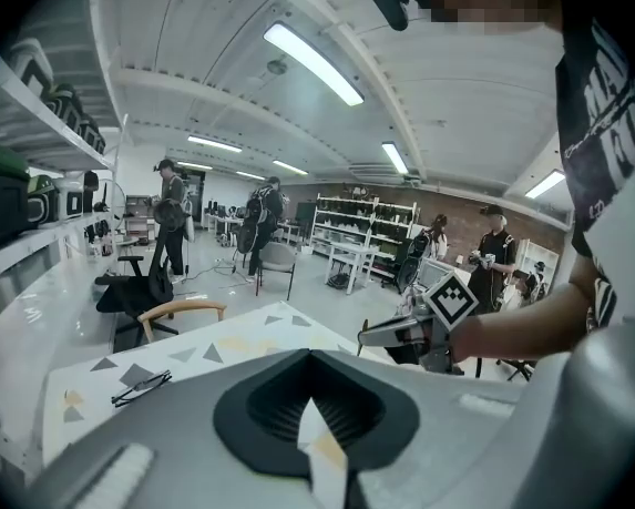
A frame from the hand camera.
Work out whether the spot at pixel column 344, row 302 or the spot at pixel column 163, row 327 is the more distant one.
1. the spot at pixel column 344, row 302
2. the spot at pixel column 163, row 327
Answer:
1.
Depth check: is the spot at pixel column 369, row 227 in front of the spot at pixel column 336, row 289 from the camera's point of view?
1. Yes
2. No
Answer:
2.
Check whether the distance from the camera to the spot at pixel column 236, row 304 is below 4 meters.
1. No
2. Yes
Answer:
2.
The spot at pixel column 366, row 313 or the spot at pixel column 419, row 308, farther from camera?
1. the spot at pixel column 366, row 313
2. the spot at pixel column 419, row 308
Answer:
1.
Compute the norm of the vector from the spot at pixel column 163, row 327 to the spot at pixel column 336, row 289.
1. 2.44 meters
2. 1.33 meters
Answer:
1.
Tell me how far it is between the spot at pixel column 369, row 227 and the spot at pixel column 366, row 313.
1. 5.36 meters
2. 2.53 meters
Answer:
2.
